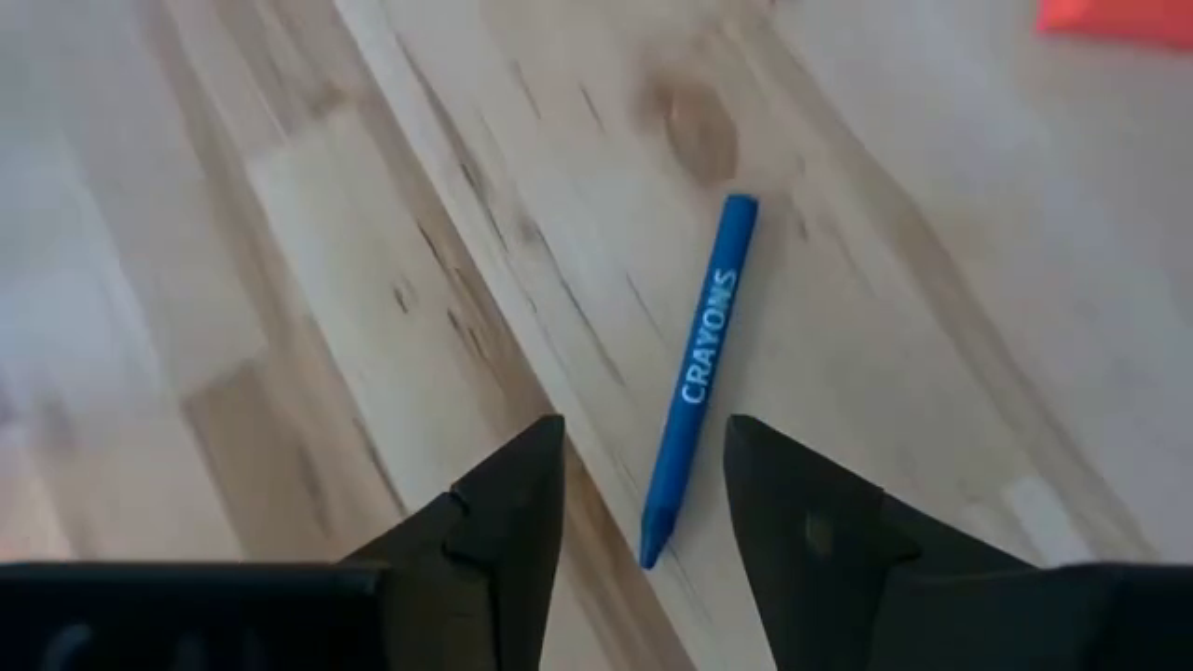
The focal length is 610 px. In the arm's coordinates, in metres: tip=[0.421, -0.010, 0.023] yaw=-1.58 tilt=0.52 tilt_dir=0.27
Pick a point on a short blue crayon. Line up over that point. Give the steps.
Short blue crayon: pixel (701, 381)
Going straight down, the gripper lands at: (665, 443)
Error right in the picture ~ 0.009 m
Error up in the picture ~ 0.014 m
Picture right, in the arm's axes = (cos(yaw), sin(yaw)) = (cos(-1.58), sin(-1.58)) = (-0.009, -1.000)
Picture up, in the arm's axes = (-sin(yaw), cos(yaw)) = (1.000, -0.009)
Move = error right * picture right + error up * picture up = 0.009 * (-0.009, -1.000) + 0.014 * (1.000, -0.009) = (0.014, -0.009) m
Target = tip + move = (0.421, -0.010) + (0.014, -0.009) = (0.435, -0.019) m
Distance to move = sqrt(0.014**2 + (-0.009)**2) = 0.017 m
Lined up to begin with (within 0.02 m)? 0.017 < 0.02, so yes
